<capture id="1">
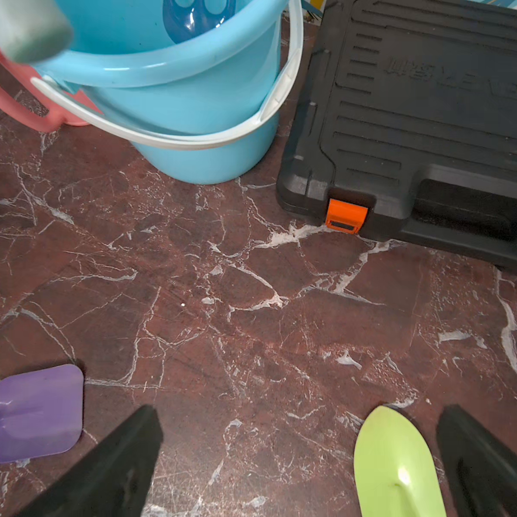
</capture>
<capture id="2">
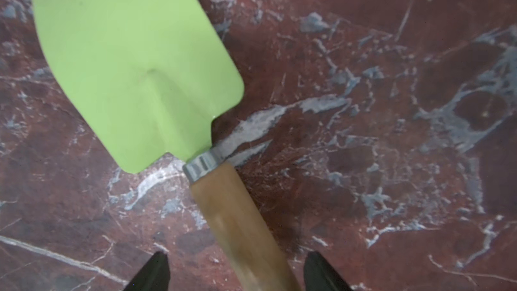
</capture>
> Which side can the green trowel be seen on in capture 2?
Left
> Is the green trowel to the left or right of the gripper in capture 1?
Right
